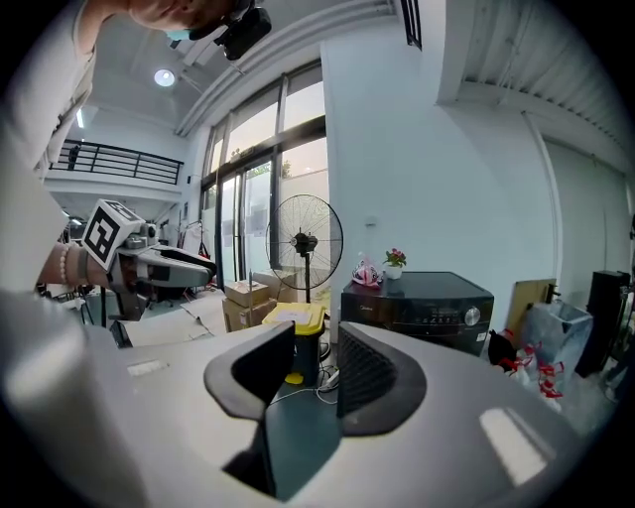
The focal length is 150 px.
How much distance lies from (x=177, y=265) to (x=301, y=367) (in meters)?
1.111

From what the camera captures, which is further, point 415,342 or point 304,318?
point 304,318

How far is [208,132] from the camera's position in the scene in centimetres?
329.3

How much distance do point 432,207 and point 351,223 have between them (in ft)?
2.219

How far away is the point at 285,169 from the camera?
2.087 m

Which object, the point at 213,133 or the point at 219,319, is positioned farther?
the point at 213,133

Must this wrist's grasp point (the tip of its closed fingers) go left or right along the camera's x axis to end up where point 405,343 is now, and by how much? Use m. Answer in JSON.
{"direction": "right", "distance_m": 0.053}

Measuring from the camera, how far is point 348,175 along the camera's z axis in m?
1.272

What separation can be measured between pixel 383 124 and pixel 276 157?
1610mm

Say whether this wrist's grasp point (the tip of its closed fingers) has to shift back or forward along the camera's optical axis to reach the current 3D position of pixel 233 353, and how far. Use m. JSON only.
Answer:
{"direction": "back", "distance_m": 0.045}

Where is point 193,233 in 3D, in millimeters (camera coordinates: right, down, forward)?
(-2619, -379, 2681)

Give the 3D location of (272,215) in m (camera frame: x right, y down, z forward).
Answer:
(-0.635, -0.514, 2.089)

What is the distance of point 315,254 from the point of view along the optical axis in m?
1.473

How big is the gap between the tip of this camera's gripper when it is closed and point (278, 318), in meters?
0.935

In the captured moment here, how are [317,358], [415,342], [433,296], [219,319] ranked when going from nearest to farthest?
[415,342], [433,296], [317,358], [219,319]

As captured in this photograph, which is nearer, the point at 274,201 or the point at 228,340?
the point at 228,340

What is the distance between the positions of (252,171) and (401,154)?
7.939 feet

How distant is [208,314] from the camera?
1921 mm

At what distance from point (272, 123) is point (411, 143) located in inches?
92.99

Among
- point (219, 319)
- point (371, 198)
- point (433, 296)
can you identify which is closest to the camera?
point (433, 296)

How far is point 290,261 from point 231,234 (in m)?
1.601

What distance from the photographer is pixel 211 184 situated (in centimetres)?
320.3

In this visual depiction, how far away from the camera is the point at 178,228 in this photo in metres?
2.505

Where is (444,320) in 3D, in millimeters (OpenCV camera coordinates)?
(431, 236, 389)

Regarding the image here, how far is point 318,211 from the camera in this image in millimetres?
1436

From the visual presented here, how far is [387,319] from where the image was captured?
19.02 inches

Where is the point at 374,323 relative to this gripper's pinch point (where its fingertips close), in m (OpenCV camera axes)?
(0.224, 0.218, 0.400)
